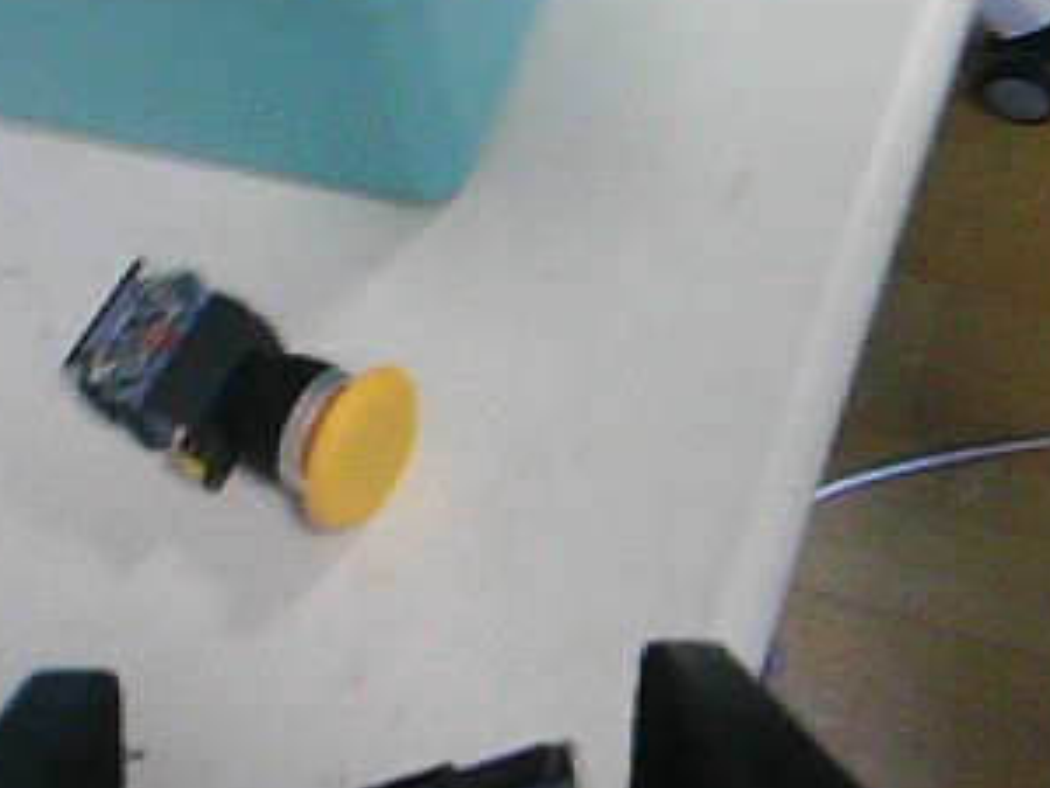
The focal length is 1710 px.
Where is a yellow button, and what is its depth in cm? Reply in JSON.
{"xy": [365, 432], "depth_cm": 35.9}
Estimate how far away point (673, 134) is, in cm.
41.6
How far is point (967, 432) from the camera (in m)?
1.220
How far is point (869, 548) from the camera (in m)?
1.184
